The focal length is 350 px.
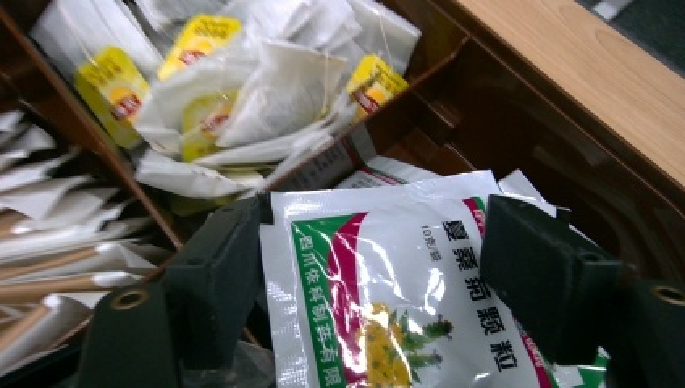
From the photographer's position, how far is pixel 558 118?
0.125m

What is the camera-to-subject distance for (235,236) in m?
0.076

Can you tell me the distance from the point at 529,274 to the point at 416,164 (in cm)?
9.8

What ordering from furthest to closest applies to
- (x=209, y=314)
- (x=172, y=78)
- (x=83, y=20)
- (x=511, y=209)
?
(x=83, y=20)
(x=172, y=78)
(x=511, y=209)
(x=209, y=314)

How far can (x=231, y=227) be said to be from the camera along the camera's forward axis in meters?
0.078

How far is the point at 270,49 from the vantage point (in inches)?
4.72

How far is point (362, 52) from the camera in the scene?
14.8 centimetres

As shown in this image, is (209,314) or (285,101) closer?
(209,314)

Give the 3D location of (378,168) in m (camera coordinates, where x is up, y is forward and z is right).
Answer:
(0.011, 0.151, 0.016)

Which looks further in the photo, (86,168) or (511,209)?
(86,168)

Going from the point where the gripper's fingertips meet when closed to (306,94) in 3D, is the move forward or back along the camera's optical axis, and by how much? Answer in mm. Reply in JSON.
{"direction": "forward", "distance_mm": 20}

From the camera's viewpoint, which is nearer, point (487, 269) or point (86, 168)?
point (487, 269)

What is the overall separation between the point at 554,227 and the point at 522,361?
3.4 centimetres

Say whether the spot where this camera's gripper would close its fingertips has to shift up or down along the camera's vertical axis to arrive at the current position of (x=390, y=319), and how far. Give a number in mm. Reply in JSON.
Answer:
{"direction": "down", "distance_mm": 25}

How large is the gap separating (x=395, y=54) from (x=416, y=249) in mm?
94

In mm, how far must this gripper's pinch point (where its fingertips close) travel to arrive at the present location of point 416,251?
20

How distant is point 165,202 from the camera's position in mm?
124

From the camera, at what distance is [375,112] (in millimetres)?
121

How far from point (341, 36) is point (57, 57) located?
0.365 ft

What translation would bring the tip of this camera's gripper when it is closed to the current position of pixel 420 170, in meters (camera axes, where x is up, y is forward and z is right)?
(0.018, 0.028, 0.023)

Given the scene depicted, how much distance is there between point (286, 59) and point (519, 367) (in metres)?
0.116

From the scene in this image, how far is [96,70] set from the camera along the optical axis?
13.0cm

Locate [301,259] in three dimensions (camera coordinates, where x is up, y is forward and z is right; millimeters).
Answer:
(-17, 92, -10)

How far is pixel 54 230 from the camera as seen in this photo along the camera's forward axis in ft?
0.330

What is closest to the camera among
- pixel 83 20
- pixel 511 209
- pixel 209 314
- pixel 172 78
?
pixel 209 314

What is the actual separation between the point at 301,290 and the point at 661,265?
0.435 feet

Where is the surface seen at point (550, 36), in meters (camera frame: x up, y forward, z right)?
(0.103, 0.225, 0.136)
